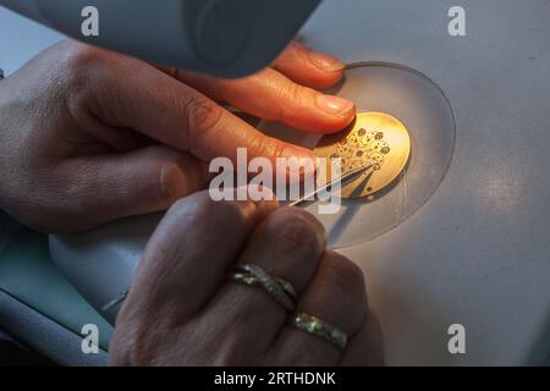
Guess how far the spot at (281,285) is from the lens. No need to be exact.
about 11 in

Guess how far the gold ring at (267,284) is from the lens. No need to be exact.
about 11 in

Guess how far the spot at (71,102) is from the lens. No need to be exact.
about 13 in

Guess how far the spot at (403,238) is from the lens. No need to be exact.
about 12 in

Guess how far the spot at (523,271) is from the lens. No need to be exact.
about 12 in

